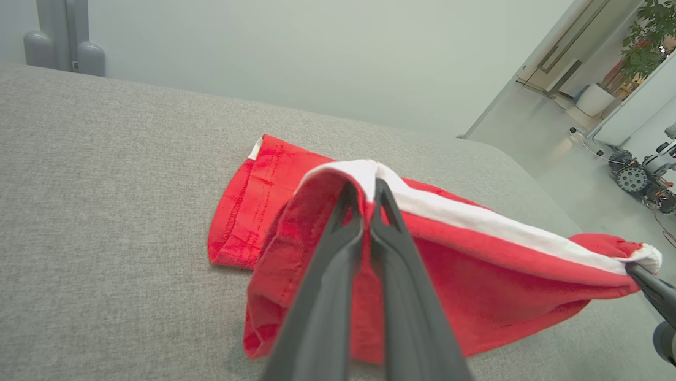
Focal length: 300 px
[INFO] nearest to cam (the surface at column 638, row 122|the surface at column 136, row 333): The surface at column 136, row 333.
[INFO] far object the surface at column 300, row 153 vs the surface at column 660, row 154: The surface at column 660, row 154.
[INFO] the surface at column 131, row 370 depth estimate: 148 millimeters.
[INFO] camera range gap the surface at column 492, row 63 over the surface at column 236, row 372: 563 millimeters.
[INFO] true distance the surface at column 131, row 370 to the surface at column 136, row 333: 17 millimeters.
